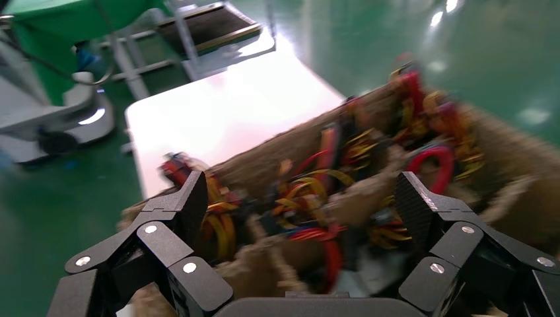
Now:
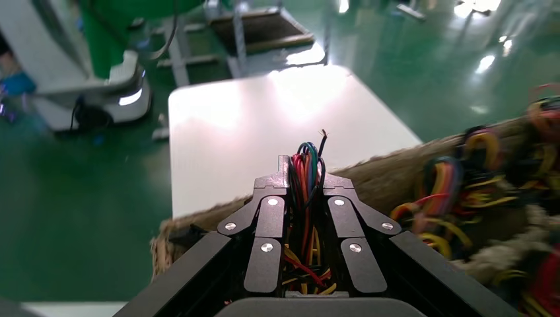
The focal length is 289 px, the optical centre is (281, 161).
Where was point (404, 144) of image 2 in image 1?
hidden
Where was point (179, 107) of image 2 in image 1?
[137, 121]
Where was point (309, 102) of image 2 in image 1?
[256, 93]
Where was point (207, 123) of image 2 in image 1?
[167, 129]
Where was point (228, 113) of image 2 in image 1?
[185, 116]
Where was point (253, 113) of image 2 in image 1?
[207, 112]
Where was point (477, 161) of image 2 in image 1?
[353, 122]
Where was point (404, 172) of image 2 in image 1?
[303, 140]
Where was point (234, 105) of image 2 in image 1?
[189, 108]
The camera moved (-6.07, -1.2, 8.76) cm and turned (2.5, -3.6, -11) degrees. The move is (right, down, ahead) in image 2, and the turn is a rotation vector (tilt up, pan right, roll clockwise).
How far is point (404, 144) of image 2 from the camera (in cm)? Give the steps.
In image 1: hidden, so can't triangulate
Depth by eye ≈ 67.1 cm
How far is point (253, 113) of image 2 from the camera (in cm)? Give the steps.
In image 1: (207, 112)
Lens distortion: small
With the camera's turn undone = (207, 112) rotated by (-2.5, 3.6, 11) degrees = (236, 114)
Parallax in x = 236 - 253 = -17 px
Pixels from centre = 236 - 281 = -45 px
Depth = (focal length · move right - pixels from centre · move ahead) / parallax = (289 · (-6.07) - (-45) · 8.76) / (-17) = (-1754.23 - (-394.2)) / (-17) = -1360.03 / (-17) = 80.0 cm
